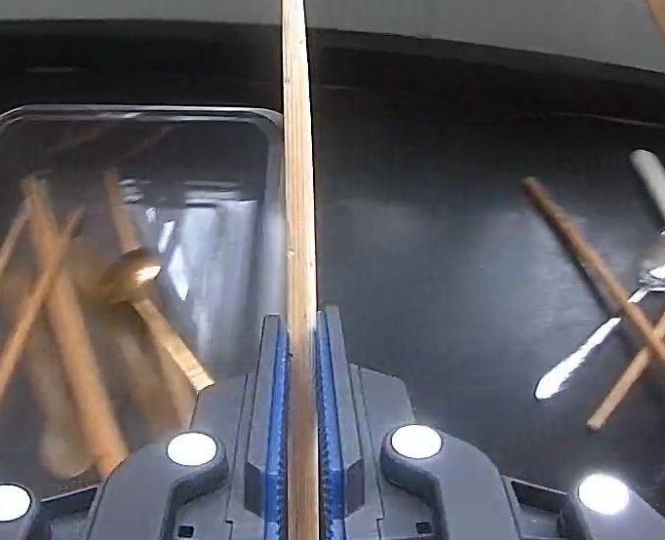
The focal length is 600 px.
Camera-wise, point column 506, row 161 or point column 293, row 349, which is closer?
point column 293, row 349
Camera-wise, point column 534, row 377 or point column 338, row 33, which is closer?
point column 534, row 377
What distance is point column 638, row 222 from the camera at, in millimetres?
about 375 mm
In this picture, how far from the camera is point column 587, row 2, in millimetres?
about 345 mm
Along the viewing direction, how far away is point column 609, row 210, in millimetres?
about 377 mm
